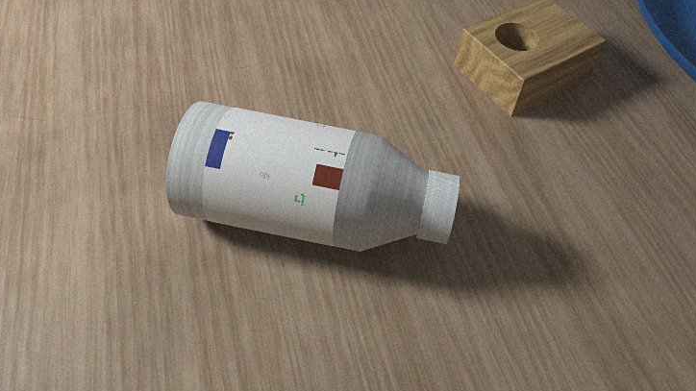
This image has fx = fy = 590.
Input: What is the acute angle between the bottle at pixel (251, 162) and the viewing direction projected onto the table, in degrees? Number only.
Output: 81
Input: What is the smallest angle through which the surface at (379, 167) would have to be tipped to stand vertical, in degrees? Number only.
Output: 61
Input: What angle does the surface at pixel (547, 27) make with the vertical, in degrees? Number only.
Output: 90
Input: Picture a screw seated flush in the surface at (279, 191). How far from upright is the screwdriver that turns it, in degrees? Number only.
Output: 51
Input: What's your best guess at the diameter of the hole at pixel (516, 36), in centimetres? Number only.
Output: 2.5
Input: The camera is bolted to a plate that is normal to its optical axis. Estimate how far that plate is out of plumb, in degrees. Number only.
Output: 53
